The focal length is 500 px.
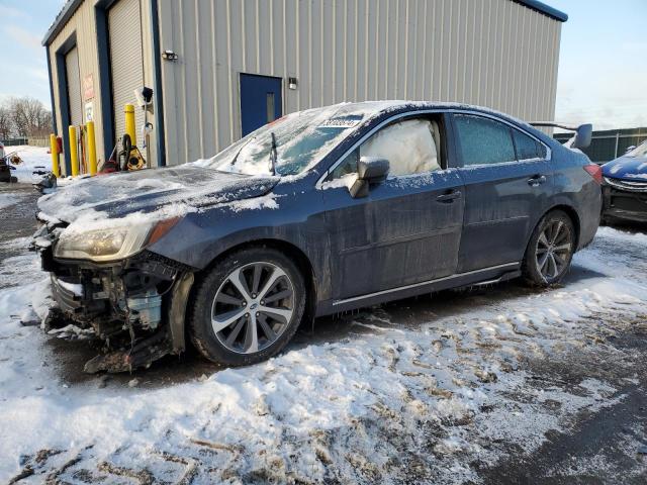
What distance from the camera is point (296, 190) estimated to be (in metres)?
3.10

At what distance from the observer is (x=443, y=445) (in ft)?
7.34

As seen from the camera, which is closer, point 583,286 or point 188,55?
point 583,286

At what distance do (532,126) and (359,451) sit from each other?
383 centimetres

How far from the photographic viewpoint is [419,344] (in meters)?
3.31

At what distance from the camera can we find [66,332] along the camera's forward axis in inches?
135

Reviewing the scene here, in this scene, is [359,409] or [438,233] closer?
[359,409]

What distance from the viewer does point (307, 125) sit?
3.85 meters

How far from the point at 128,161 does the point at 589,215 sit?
24.8 feet

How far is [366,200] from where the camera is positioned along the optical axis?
130 inches

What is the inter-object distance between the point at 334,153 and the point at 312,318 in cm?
110

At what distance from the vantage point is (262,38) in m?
9.32

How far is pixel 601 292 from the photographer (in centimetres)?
448

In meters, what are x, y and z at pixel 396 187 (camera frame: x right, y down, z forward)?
(0.51, -0.38, 3.46)

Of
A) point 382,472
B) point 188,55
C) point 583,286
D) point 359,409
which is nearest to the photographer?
point 382,472

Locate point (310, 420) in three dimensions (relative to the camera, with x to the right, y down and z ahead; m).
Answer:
(-0.06, 0.84, 2.36)

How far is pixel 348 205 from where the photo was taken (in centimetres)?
322

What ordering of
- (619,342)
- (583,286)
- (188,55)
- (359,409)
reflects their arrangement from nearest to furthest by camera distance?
(359,409) < (619,342) < (583,286) < (188,55)

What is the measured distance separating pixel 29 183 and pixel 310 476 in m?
20.3

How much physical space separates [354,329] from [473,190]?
55.7 inches

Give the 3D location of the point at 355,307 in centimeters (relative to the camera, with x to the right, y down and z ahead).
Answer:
(22, 44, 339)

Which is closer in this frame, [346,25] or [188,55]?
[188,55]

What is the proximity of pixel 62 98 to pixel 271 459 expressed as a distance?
17.5m
